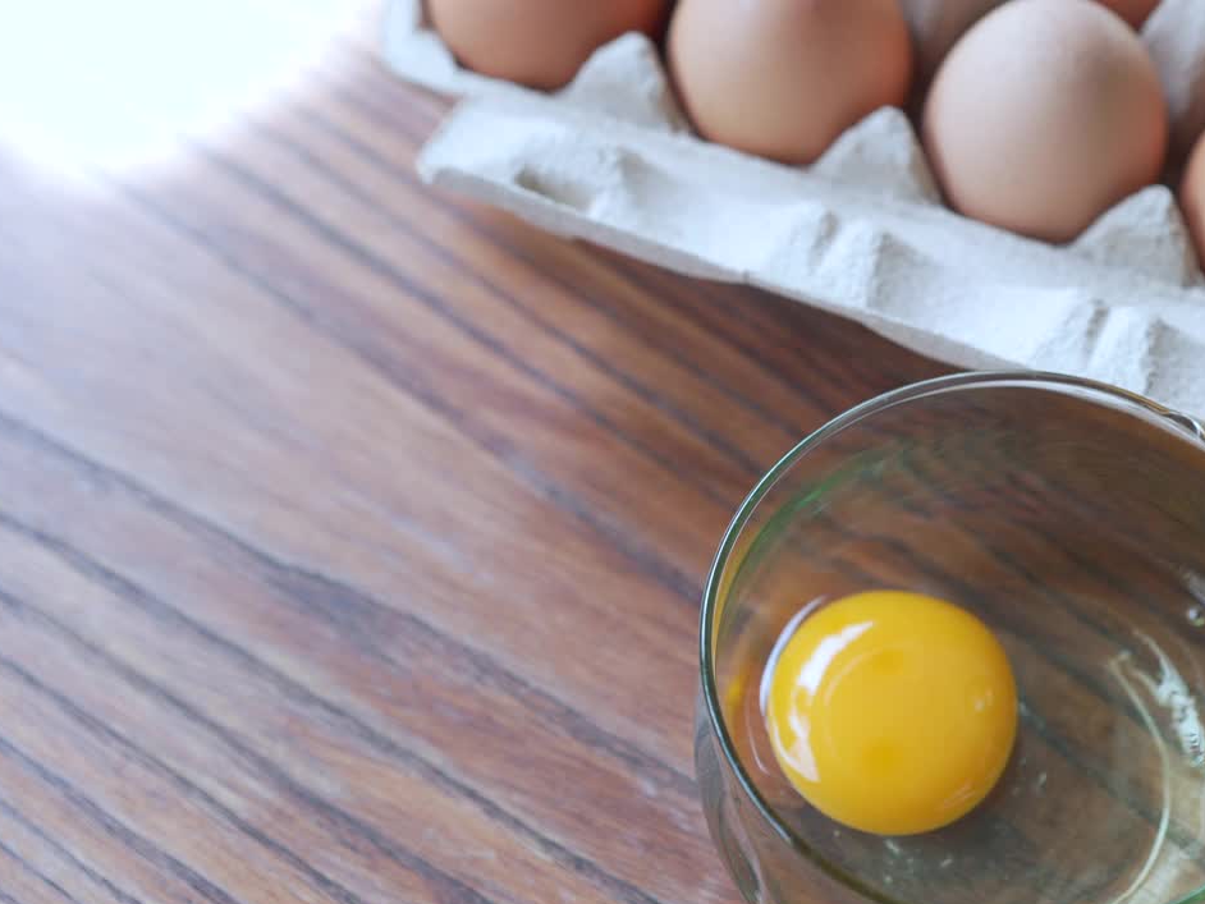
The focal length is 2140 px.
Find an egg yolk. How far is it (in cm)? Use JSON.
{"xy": [892, 710], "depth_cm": 33.9}
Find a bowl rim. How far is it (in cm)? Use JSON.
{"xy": [1064, 386], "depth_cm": 33.9}
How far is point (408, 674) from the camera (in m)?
0.372
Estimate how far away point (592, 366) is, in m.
0.407
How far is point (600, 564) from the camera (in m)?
0.382
